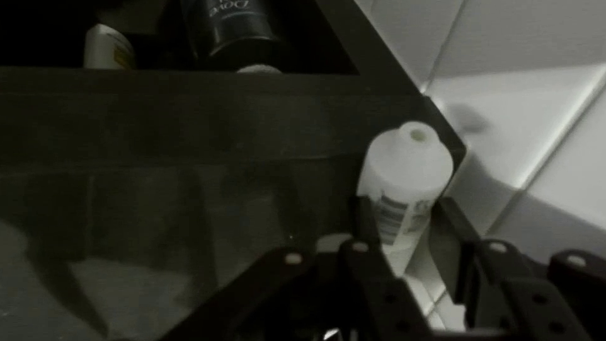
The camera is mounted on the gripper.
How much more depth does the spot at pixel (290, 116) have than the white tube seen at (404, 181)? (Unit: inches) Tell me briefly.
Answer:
Around 1.1 inches, I think.
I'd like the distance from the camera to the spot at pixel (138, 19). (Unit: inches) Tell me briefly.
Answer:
About 16.2 inches.
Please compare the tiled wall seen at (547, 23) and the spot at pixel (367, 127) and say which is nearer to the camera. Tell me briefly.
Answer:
The tiled wall seen at (547, 23).
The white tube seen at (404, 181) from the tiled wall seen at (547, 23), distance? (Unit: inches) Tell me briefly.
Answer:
Roughly 2.7 inches.
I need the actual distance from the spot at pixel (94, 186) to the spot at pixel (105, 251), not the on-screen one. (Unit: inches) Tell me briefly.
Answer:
Roughly 1.4 inches in a straight line.
